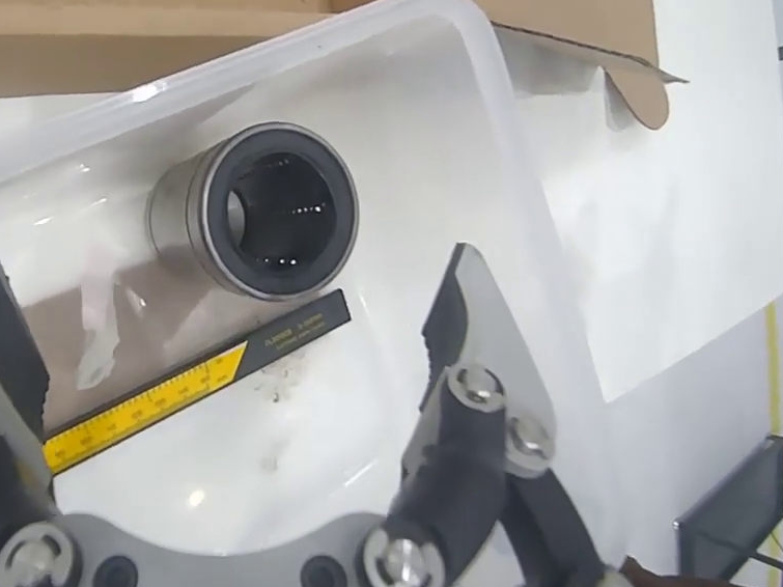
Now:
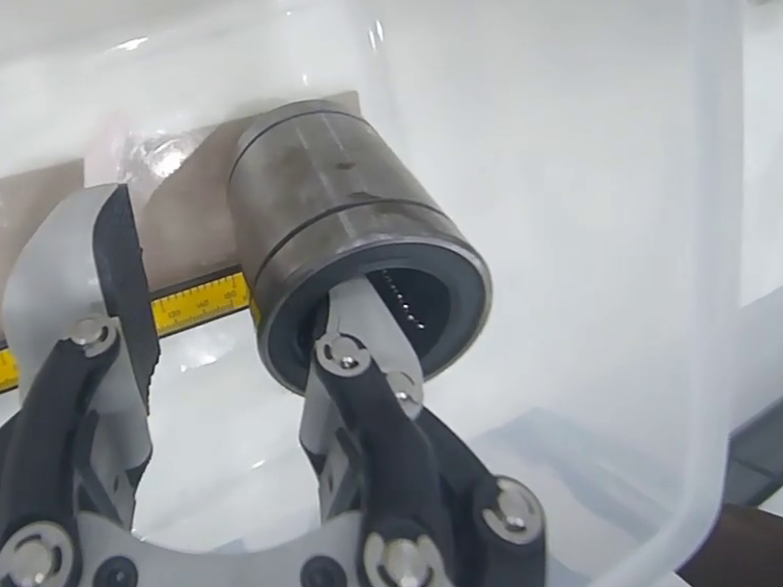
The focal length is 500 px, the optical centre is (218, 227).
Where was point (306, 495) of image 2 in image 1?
hidden
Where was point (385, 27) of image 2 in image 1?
hidden
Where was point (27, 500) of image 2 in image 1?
on the gripper
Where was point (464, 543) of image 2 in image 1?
on the gripper
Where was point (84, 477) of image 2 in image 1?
on the gripper
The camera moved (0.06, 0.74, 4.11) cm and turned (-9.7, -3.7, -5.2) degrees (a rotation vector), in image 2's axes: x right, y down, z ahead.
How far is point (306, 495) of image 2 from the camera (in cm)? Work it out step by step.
In image 1: hidden, so can't triangulate
Depth ≈ 20.7 cm
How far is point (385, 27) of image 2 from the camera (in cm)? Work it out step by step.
In image 1: hidden, so can't triangulate
Depth ≈ 17.5 cm
